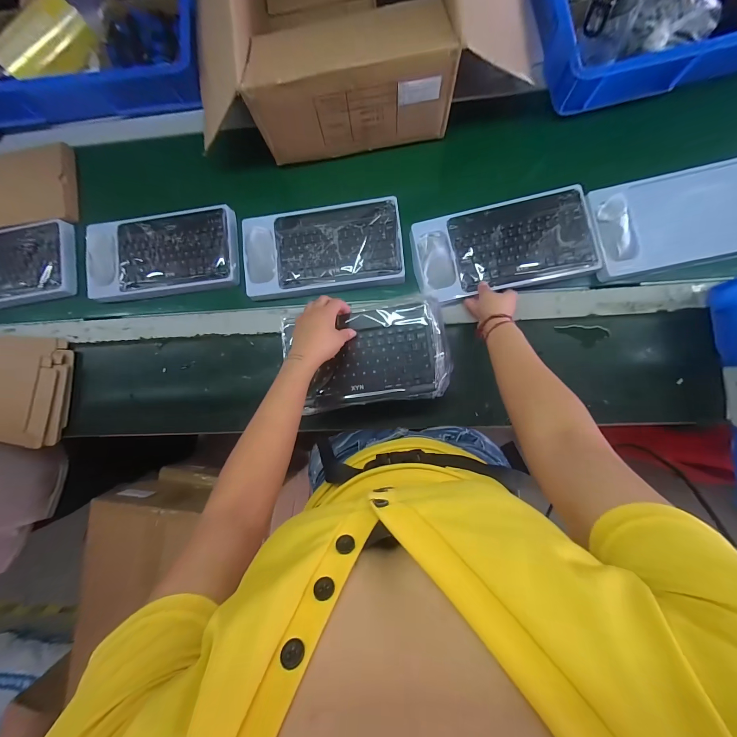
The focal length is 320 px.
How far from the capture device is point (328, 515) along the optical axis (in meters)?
0.224

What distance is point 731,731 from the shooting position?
0.109 meters

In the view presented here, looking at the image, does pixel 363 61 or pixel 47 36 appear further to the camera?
pixel 47 36

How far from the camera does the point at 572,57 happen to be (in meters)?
0.552

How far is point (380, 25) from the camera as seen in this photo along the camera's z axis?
56.7 cm

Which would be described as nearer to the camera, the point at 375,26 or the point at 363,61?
the point at 363,61

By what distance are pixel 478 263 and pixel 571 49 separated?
38.5cm

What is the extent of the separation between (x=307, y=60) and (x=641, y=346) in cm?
77.2

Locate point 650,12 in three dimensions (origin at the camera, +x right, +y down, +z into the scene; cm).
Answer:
(47.5, -59.9, 53.5)

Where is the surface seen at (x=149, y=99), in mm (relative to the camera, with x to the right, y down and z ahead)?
(-470, -575, 680)

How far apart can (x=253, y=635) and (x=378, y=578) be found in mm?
69

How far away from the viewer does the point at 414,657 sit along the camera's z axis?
14.8cm

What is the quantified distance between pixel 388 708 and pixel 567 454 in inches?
10.08

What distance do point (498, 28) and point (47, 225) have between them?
40.56 inches

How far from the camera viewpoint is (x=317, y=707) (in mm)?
139

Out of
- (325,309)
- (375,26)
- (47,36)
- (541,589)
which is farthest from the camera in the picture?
(47,36)

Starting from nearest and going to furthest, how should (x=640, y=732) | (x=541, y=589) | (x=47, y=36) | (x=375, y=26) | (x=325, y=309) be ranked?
(x=640, y=732), (x=541, y=589), (x=325, y=309), (x=375, y=26), (x=47, y=36)

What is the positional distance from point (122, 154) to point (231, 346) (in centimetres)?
59.0

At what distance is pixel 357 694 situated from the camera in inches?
5.54

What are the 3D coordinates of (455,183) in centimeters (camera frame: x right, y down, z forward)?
(23.8, -50.6, 87.1)

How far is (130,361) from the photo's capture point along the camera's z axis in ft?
2.264

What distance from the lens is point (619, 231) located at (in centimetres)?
57.9
